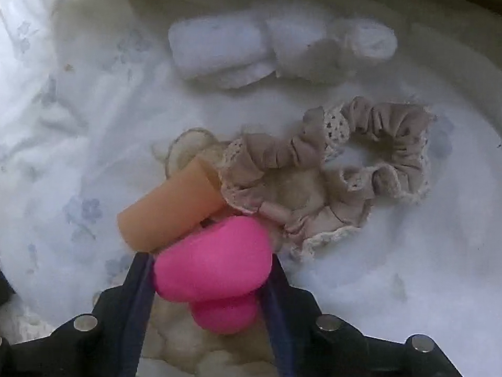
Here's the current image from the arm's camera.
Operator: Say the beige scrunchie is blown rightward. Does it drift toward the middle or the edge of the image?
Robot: The edge
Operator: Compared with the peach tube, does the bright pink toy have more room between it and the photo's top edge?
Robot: Yes
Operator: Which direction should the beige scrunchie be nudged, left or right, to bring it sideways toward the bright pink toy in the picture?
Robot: Left
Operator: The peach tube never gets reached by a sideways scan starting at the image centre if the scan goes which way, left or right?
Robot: Right
